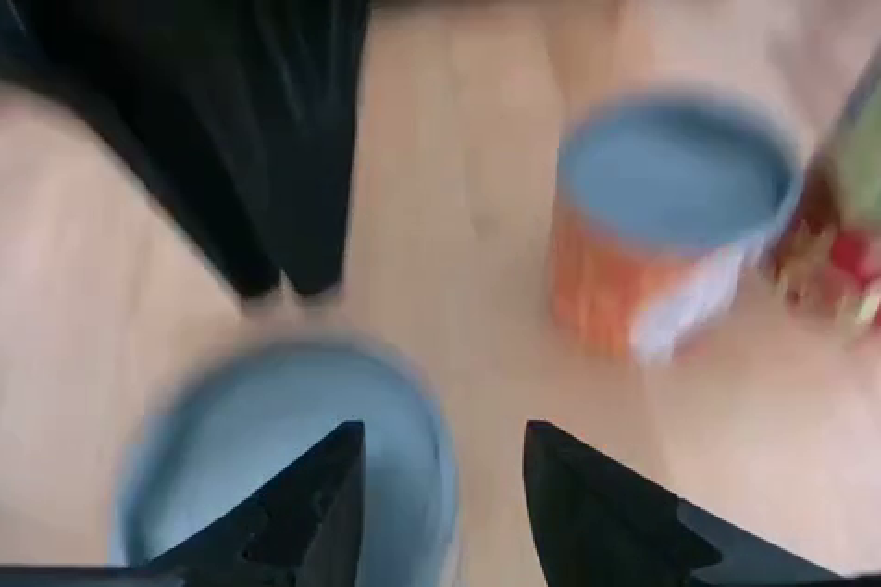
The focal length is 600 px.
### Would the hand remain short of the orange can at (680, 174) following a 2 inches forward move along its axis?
yep

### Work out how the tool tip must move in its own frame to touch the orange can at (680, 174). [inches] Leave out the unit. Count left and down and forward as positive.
[-3.0, -1.6, 3.3]

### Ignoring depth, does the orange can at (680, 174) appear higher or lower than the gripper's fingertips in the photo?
higher

